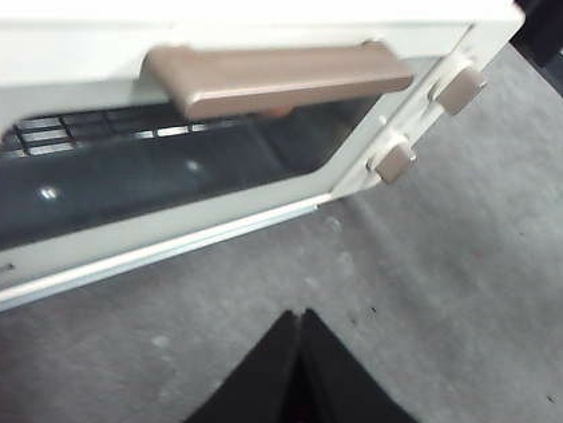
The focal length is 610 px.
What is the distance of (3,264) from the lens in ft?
0.927

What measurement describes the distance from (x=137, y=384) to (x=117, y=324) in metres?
0.037

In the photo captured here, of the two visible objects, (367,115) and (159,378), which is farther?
(367,115)

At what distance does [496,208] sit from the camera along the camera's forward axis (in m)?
0.640

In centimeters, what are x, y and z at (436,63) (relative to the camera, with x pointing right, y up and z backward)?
(9.5, 9.0, -36.4)

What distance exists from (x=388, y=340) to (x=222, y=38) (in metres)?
0.292

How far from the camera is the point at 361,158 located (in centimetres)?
43.5

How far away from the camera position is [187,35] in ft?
0.703

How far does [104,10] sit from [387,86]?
0.457ft

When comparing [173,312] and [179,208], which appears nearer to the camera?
[179,208]

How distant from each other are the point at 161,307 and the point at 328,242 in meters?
0.156

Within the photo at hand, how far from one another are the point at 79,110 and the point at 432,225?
16.03 inches

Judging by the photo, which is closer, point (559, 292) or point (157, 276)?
point (157, 276)

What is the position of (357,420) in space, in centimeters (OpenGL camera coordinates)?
(1.0, -2.7, -7.9)

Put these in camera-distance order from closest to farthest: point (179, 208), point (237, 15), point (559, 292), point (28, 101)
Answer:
point (28, 101) < point (237, 15) < point (179, 208) < point (559, 292)

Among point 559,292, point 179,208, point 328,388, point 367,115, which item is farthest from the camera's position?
point 559,292

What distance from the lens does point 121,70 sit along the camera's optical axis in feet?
0.695

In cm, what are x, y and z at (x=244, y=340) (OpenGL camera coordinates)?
(-2.4, -8.2, -39.0)

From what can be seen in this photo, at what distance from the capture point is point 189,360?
365 mm

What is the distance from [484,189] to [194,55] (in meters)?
0.506

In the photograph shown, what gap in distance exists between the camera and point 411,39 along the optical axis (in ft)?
1.036

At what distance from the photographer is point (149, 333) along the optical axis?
0.363 metres

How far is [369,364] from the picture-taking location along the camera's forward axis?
0.427 metres
